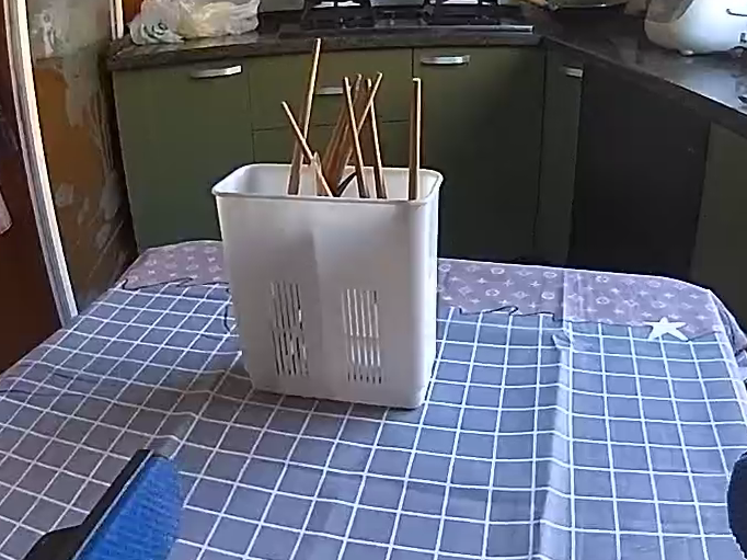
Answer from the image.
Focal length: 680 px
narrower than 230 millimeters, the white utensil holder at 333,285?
Yes.
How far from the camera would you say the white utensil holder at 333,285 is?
428 millimeters.
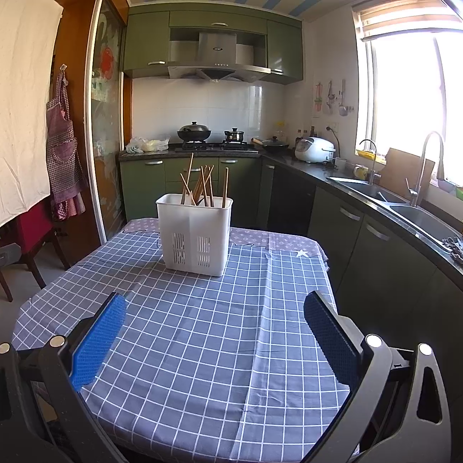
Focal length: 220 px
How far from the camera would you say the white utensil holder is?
420 millimeters.
